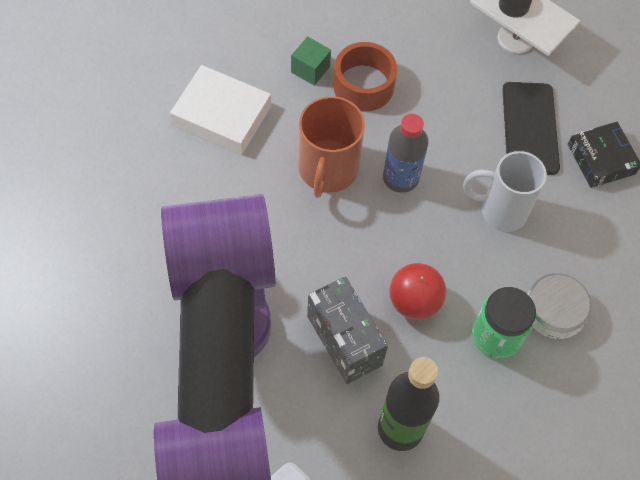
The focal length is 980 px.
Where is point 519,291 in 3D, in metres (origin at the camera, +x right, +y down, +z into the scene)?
(0.253, 0.065, 1.240)

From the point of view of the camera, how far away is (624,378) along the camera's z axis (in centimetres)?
129.3

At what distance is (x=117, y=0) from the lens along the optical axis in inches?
60.75

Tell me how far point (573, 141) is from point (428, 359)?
53.0cm

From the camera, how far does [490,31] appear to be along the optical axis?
5.052 feet

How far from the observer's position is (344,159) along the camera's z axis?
1327mm

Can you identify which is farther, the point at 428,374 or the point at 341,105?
the point at 341,105

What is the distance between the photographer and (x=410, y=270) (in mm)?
1281

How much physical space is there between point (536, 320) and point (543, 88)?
0.391 meters

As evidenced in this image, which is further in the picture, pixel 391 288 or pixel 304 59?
pixel 304 59

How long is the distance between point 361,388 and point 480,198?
0.320 meters

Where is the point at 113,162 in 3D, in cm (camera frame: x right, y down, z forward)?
(-29.9, -11.2, 141.3)

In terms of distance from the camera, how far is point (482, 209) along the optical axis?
4.573 ft

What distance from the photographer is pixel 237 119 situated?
1413mm

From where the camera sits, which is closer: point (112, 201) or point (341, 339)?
point (341, 339)

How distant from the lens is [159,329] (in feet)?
4.273

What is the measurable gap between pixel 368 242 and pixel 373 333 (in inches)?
7.23
